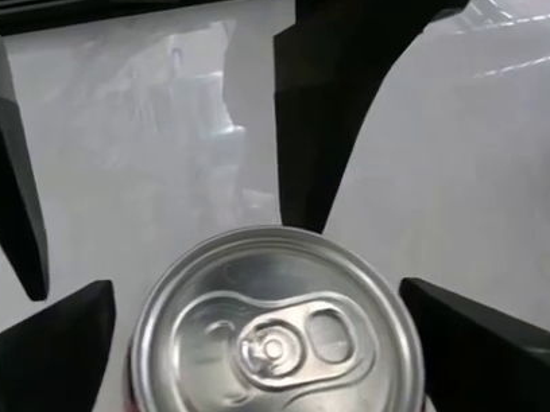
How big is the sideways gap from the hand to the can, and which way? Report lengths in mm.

2 mm to the right.

